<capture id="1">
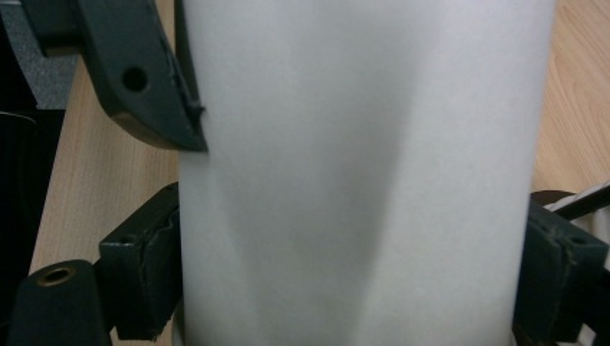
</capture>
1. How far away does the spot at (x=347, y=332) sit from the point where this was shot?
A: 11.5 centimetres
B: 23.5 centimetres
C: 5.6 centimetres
C
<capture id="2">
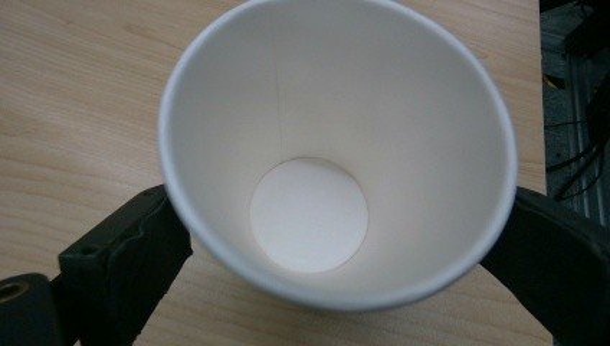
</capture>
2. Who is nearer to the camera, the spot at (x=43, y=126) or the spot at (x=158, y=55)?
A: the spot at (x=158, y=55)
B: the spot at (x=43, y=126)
B
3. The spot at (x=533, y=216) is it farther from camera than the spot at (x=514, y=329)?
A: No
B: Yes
A
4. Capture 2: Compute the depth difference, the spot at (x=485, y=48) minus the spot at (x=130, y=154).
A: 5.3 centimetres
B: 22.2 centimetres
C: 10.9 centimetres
A
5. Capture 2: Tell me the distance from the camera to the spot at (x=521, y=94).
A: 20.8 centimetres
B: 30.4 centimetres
A
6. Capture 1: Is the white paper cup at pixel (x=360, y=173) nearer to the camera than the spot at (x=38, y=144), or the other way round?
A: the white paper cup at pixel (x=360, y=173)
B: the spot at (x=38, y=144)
A
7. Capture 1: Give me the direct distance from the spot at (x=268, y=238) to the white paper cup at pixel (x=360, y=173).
2.0 centimetres
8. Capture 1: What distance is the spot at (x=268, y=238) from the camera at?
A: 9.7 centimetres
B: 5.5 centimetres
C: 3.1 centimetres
B
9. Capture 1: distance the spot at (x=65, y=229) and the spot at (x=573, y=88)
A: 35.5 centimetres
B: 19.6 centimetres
A
